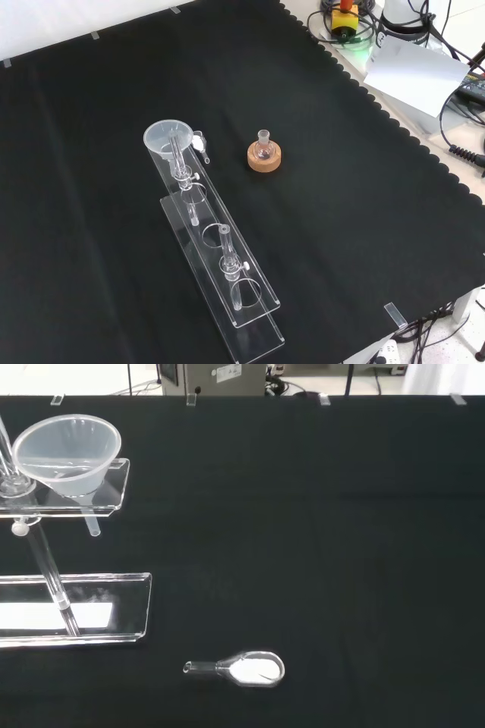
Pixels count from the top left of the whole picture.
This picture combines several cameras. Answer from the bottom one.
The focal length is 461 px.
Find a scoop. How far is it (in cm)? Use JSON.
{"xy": [241, 669], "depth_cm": 49.4}
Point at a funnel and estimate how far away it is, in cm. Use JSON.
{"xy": [66, 454], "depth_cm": 43.3}
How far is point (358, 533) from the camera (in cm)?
66.5
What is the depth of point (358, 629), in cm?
54.5
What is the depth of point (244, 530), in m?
0.662
